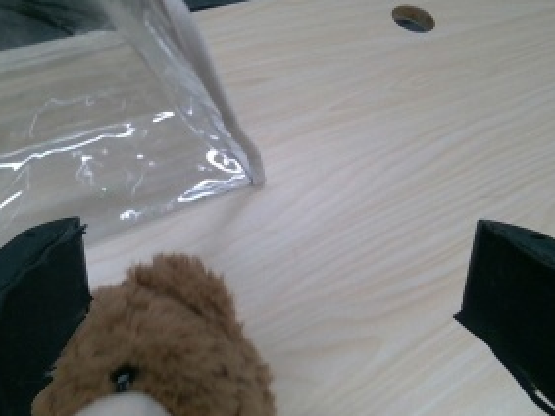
Tell me how much more distant the point at <367, 101> is than the point at <65, 134>. I need it in cm.
8.0cm.
What's the depth to the point at <524, 57>, in cm?
49.3cm.
How far is the point at <20, 203> from where the picture was taken, in cm?
29.6cm.
What's the range from the camera to the point at <546, 106>, in cm?
45.5cm.
Estimate how far from the lens the point at <371, 110> is. I need it in cm.
40.9cm.
Looking at this photo, what's the depth of the point at <452, 399>, in cm?
28.3cm.
